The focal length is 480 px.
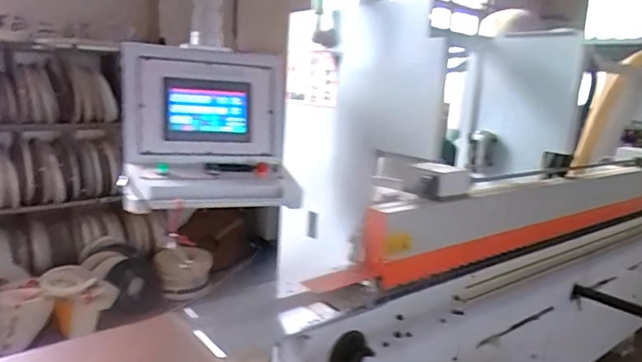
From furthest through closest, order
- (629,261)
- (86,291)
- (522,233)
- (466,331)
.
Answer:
1. (86,291)
2. (629,261)
3. (522,233)
4. (466,331)

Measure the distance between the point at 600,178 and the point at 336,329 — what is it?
58.23 inches

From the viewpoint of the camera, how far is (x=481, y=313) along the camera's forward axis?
1.631 meters

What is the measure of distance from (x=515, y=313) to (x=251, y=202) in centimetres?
113.7

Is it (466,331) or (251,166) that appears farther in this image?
(466,331)

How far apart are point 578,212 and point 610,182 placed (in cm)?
23.7

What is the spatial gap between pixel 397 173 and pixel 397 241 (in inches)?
52.36

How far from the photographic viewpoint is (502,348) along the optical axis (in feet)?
5.806

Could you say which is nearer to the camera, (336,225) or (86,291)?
(336,225)

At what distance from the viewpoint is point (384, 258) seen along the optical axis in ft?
4.276

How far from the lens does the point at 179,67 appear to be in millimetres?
1342

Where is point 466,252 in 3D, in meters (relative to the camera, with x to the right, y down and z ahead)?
(0.466, 0.227, 1.518)

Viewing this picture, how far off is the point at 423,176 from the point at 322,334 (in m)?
0.601

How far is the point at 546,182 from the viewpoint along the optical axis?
5.930 ft

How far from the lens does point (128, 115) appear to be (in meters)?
1.365

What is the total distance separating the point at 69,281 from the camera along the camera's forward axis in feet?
8.382

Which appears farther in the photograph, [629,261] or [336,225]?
[629,261]

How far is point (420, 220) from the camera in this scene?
1522mm

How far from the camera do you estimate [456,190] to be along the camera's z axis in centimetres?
155.9

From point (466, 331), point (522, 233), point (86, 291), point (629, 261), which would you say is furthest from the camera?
point (86, 291)

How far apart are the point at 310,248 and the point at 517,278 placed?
78.9cm

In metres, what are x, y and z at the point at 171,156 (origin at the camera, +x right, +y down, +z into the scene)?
(-0.436, -0.072, 1.383)

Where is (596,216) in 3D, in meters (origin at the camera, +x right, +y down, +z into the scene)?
(1.222, 0.155, 2.108)
